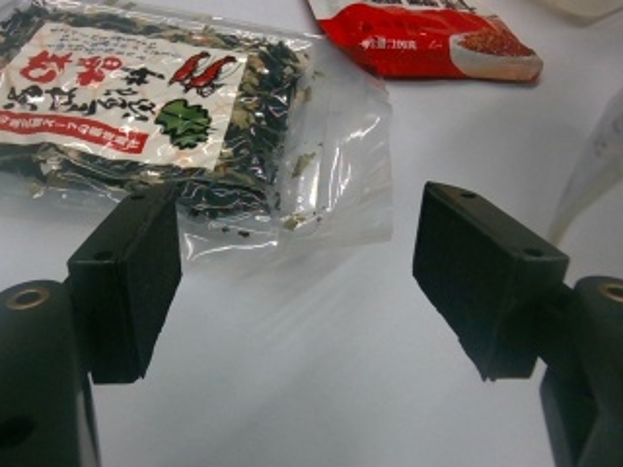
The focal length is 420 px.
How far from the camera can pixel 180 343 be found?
6.06 inches

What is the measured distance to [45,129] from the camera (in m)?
0.18

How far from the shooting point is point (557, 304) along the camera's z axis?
0.08 m

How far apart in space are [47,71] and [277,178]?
13.4 centimetres

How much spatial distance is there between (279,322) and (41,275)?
96mm

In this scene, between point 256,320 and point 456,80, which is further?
point 456,80

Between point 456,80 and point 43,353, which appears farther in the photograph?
point 456,80

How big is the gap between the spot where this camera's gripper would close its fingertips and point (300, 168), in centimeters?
9.4

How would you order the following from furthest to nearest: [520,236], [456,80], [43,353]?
[456,80] → [520,236] → [43,353]

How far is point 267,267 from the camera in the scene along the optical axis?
180 mm

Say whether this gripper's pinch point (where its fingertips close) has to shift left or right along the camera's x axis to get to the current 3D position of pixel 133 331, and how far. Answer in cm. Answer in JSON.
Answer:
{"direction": "left", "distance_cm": 2.7}

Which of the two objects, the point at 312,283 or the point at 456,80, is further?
the point at 456,80

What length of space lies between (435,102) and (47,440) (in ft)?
0.88

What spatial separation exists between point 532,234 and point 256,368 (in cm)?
10.6

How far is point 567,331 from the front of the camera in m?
0.07

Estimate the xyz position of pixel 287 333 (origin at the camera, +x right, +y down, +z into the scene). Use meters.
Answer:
(-0.010, 0.039, 0.164)

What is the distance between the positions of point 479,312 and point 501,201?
158mm

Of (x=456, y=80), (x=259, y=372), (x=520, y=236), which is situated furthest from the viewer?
(x=456, y=80)

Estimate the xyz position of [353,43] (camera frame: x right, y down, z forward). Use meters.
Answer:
(0.024, -0.114, 0.256)

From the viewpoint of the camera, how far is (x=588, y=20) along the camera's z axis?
366 mm

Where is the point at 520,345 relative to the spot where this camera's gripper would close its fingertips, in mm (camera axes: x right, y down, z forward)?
(45, 26, -24)

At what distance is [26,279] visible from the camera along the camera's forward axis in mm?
156

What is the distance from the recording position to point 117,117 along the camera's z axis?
0.19 metres

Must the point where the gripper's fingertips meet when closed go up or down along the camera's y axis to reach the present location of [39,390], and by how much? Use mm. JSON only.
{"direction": "down", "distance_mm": 25}

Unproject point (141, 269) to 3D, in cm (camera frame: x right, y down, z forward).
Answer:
(-3.2, 0.7, 7.7)

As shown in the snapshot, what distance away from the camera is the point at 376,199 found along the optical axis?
20.4cm

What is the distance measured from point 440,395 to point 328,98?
0.15 meters
